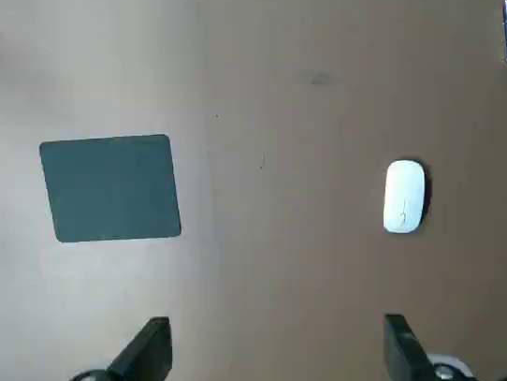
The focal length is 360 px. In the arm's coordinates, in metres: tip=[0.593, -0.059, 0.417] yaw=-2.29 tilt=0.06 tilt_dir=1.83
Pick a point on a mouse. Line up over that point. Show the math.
Mouse: pixel (406, 175)
Where the gripper would land: (304, 182)
Gap right in the image ≈ 0.151 m
Gap up in the image ≈ 0.014 m
Image right, in the arm's axes = (cos(yaw), sin(yaw)) = (cos(-2.29), sin(-2.29)) = (-0.659, -0.752)
Image up, in the arm's axes = (-sin(yaw), cos(yaw)) = (0.752, -0.659)
Move = gap right × image right + gap up × image up = 0.151 × (-0.659, -0.752) + 0.014 × (0.752, -0.659) = (-0.089, -0.123) m
Target = tip + move = (0.593, -0.059) + (-0.089, -0.123) = (0.504, -0.182) m
Distance to move = √((-0.089)² + (-0.123)²) = 0.152 m
Lined up before moving (within 0.02 m)? 0.152 ≥ 0.02, so no
